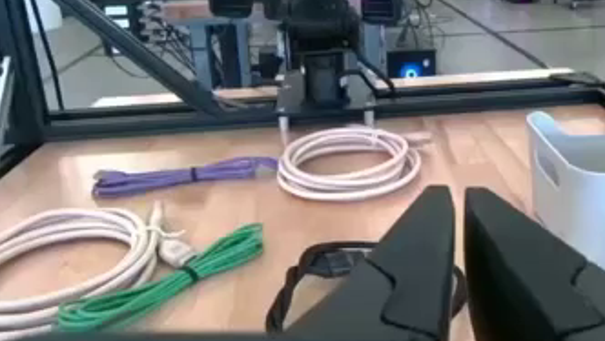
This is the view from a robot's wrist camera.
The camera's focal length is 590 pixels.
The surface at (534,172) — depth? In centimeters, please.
Maybe 47 cm.
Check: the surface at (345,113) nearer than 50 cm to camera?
No
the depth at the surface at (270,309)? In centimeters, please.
That's 39 cm.
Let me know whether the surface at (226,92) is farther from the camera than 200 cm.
No
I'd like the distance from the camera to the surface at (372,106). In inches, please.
29 in from the camera.
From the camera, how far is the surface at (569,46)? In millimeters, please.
The surface at (569,46) sits about 3706 mm away.
